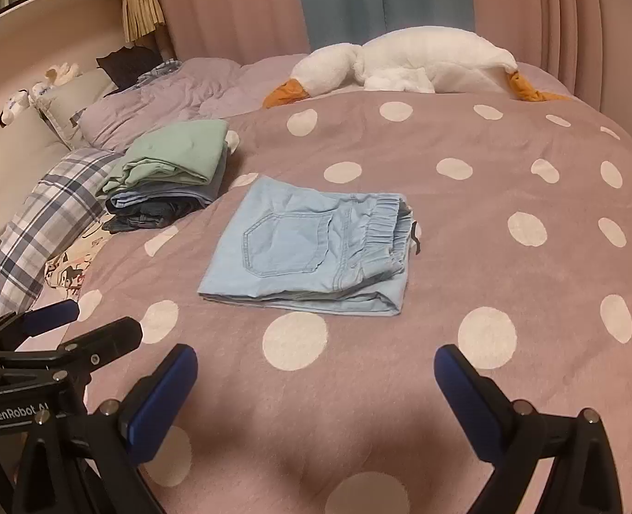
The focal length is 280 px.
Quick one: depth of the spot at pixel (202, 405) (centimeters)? 24
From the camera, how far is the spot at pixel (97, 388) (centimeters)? 26
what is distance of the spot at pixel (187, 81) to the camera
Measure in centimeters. 91
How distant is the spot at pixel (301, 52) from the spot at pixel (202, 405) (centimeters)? 139
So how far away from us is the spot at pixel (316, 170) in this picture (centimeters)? 50
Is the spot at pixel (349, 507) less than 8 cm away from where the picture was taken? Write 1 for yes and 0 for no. 0
